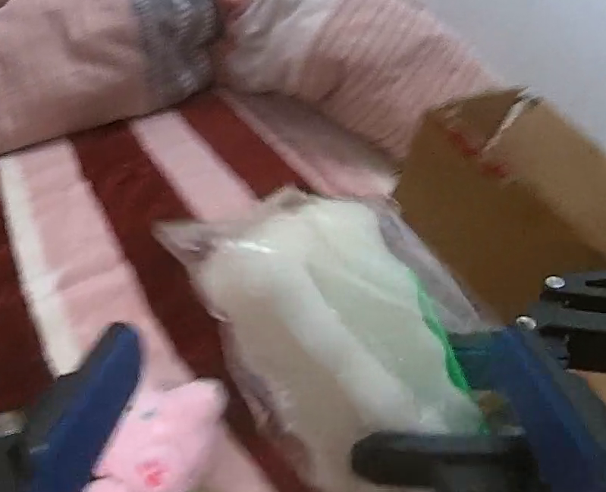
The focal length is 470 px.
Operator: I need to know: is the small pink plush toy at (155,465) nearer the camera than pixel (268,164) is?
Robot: yes
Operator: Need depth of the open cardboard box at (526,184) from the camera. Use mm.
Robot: It's about 214 millimetres away.
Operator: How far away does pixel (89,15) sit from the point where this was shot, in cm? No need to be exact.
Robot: I'd estimate 38 centimetres.
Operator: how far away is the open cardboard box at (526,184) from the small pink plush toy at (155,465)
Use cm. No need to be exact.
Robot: approx 23 centimetres
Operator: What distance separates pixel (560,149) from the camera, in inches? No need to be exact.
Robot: Roughly 14 inches from the viewpoint.
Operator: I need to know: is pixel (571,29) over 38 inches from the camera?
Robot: yes
